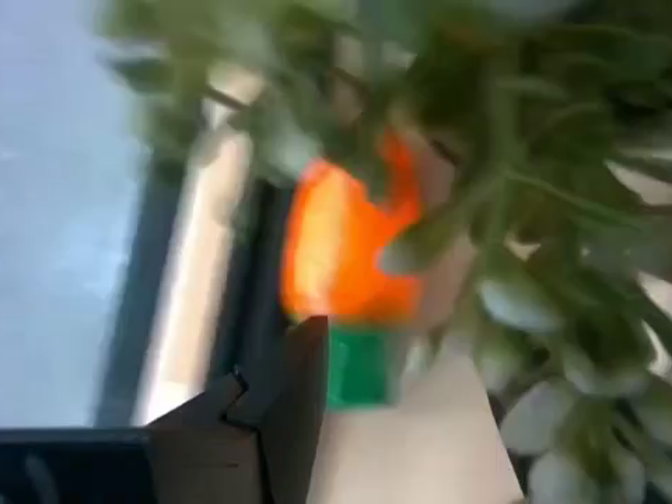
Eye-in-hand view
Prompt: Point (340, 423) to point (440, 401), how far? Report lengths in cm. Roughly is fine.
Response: 4 centimetres

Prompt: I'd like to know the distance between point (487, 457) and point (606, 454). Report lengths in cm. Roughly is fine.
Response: 10 centimetres

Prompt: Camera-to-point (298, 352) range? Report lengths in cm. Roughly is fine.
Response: 8 centimetres

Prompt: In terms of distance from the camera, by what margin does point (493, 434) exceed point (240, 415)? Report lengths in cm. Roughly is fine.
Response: 9 centimetres

